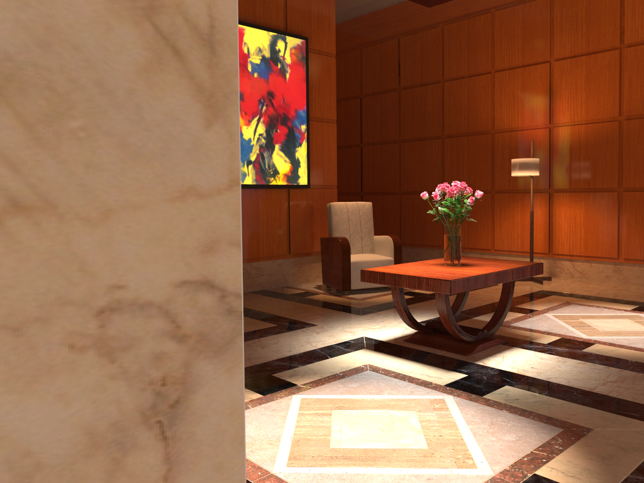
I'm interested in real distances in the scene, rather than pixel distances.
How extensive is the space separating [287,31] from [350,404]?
4.70 metres

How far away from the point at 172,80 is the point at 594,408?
295 cm

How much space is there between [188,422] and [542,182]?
7289mm

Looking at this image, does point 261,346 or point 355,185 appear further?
point 355,185

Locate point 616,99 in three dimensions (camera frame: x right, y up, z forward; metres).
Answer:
(3.33, 1.36, 6.30)

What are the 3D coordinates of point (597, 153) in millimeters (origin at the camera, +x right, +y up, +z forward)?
(3196, 760, 6472)

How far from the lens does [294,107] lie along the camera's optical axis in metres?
6.32

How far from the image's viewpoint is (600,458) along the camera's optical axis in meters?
2.18

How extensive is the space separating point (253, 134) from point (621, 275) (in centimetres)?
445

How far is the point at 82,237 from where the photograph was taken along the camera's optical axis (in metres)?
0.24

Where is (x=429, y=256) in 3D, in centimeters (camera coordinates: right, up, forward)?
(161, -56, 835)

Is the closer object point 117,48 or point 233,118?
point 117,48

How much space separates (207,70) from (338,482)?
79.6 inches

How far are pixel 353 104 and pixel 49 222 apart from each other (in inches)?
367

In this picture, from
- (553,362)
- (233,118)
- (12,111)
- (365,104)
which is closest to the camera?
(12,111)

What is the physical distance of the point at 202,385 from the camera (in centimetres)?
28

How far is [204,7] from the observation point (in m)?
0.27

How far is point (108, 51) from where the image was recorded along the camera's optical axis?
0.79 ft

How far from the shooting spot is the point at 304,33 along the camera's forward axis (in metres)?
6.48

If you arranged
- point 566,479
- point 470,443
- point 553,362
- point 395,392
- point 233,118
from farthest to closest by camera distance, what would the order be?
point 553,362 → point 395,392 → point 470,443 → point 566,479 → point 233,118

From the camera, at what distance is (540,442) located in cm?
232

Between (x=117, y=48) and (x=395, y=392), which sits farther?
(x=395, y=392)

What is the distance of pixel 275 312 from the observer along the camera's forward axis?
500 cm
